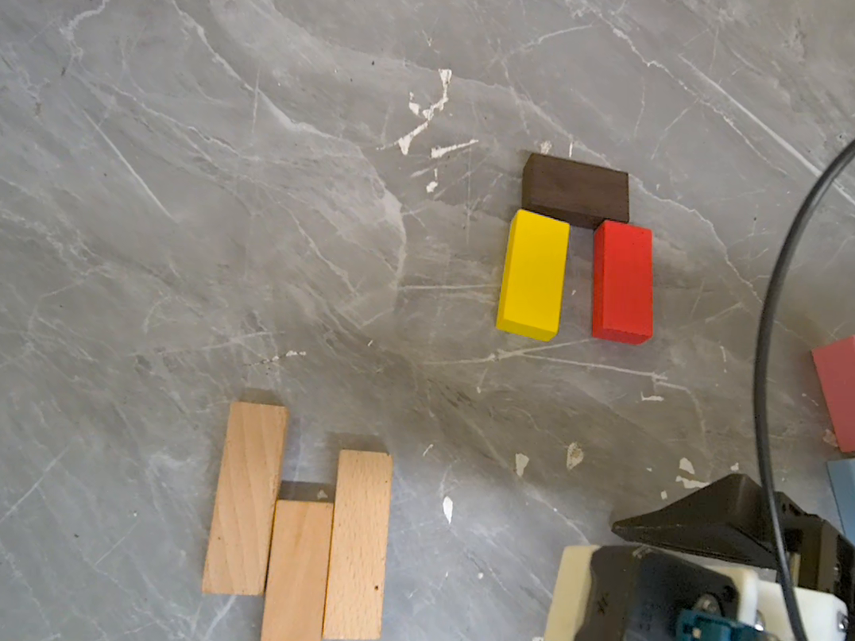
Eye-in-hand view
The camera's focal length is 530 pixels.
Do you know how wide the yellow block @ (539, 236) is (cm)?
Something like 3.2 cm.
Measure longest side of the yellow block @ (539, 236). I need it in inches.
Estimated 2.5 in.
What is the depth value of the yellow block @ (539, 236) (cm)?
The camera is 28.4 cm from the yellow block @ (539, 236).
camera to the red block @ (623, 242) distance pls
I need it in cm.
Maybe 29.6 cm.
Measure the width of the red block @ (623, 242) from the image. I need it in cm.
Just about 3.3 cm.
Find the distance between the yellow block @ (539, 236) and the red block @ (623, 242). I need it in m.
Roughly 0.050 m in a straight line.
